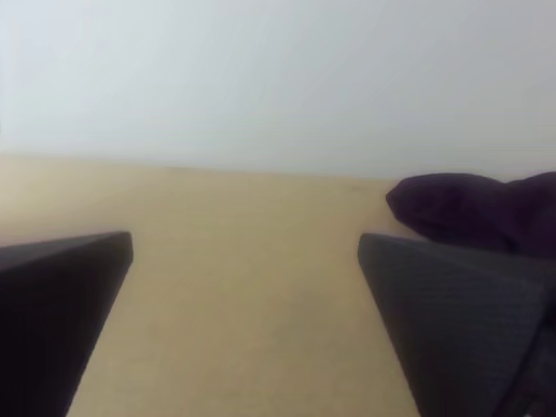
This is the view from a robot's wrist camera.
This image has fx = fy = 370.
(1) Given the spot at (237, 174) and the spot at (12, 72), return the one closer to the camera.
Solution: The spot at (237, 174).
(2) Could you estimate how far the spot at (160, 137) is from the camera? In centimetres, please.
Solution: Approximately 81.4 centimetres.
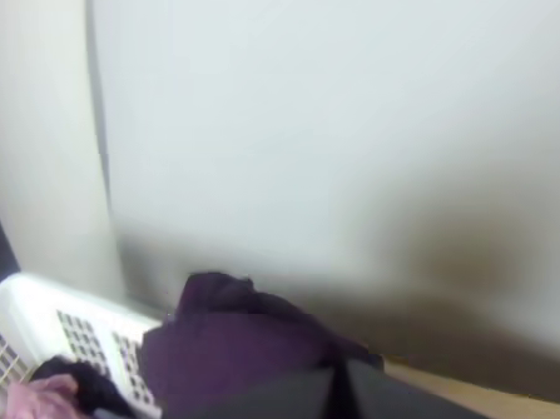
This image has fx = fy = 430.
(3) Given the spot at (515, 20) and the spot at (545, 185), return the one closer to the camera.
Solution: The spot at (515, 20).
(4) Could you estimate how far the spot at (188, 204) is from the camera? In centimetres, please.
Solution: Approximately 81.6 centimetres.
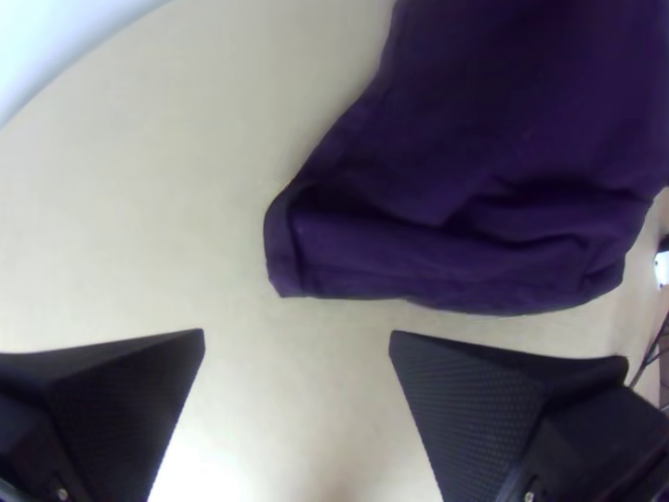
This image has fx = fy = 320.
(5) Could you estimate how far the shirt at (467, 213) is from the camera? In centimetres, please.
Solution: Approximately 23.6 centimetres.
